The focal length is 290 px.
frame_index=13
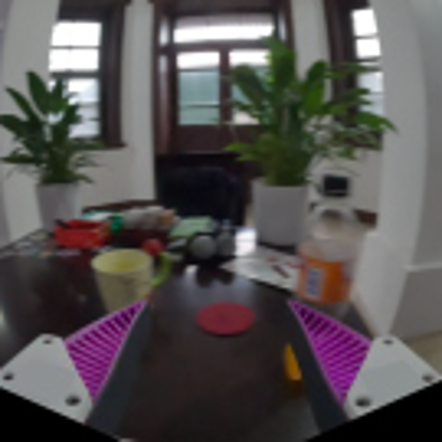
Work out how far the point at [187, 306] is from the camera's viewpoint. approximately 0.49 metres
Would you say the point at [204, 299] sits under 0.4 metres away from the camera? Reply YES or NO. NO
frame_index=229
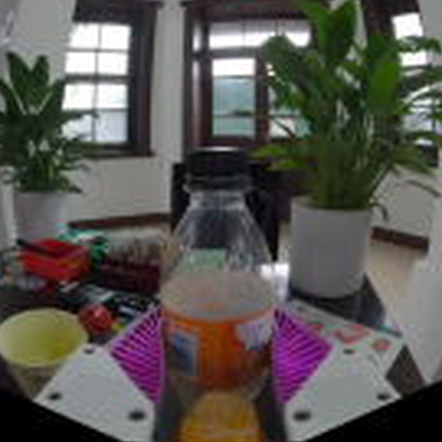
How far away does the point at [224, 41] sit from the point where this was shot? approximately 3.09 metres
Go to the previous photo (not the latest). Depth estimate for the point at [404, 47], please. approximately 0.88 metres
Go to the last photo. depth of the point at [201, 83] approximately 3.17 metres
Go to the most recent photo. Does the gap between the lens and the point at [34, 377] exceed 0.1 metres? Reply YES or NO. YES
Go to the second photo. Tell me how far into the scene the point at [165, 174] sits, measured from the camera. approximately 3.34 metres
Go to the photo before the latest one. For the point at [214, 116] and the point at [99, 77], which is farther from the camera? the point at [214, 116]
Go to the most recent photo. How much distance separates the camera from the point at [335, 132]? approximately 0.47 metres
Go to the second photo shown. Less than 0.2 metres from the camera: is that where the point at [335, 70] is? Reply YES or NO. NO
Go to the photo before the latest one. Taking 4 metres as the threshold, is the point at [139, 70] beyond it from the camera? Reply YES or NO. NO
